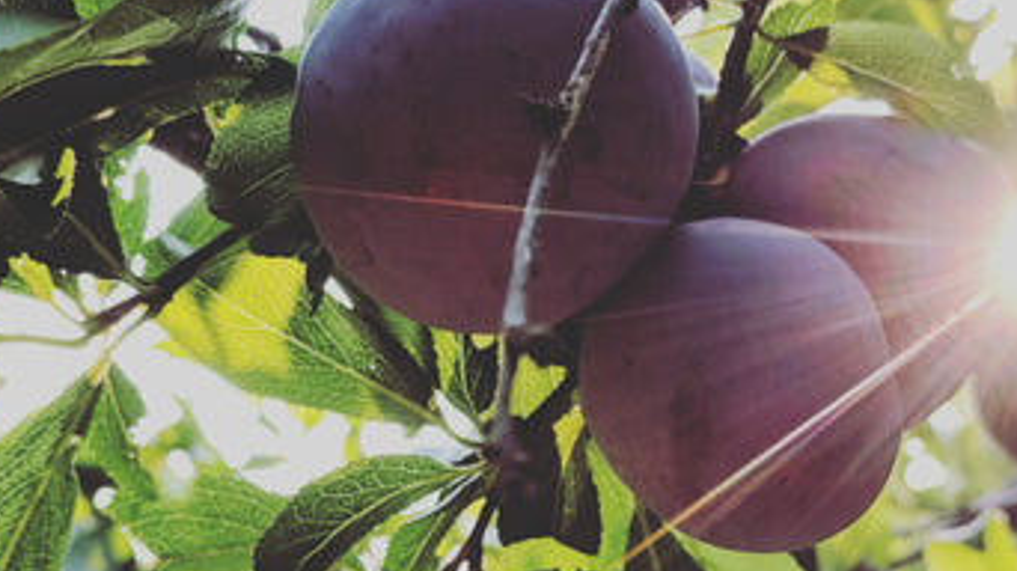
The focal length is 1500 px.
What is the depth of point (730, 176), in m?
0.218
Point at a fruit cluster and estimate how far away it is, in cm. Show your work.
Position in the image: (625, 257)
Endpoints: (316, 37), (947, 394)
Size in the image = sqrt((947 - 316)**2 + (394 - 37)**2) = 725 px
Actual size ~ 8.9 cm
Depth = focal length * actual size / size in the image = 1500 * 8.9 / 725 = 18.4 cm
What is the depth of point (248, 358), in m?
0.229
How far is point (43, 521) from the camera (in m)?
0.209
